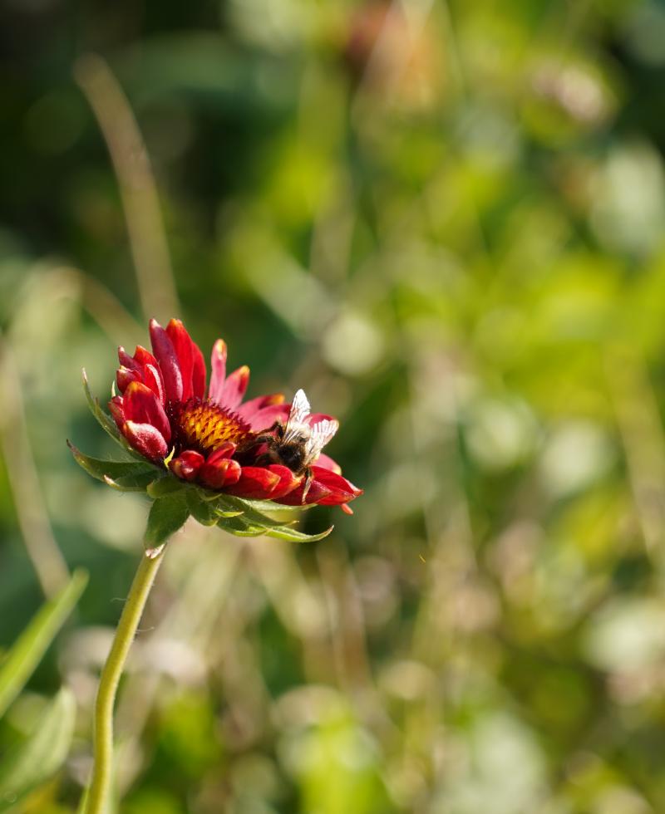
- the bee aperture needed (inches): 0.4
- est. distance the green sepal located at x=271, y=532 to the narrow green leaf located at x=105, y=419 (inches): 1.1
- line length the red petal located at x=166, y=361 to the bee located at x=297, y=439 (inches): 0.9
